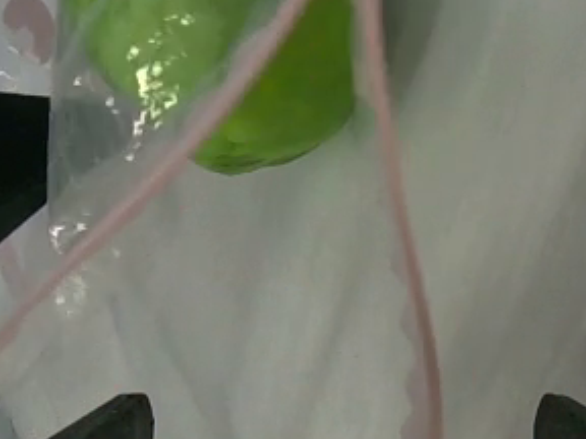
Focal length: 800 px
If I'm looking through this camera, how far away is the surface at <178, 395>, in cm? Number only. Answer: 28.3
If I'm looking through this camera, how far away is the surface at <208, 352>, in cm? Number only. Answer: 26.8
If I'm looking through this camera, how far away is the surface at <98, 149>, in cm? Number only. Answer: 20.0
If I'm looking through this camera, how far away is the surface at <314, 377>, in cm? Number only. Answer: 21.9
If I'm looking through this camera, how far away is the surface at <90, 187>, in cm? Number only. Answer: 20.6
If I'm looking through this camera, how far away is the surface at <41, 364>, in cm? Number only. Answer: 39.7
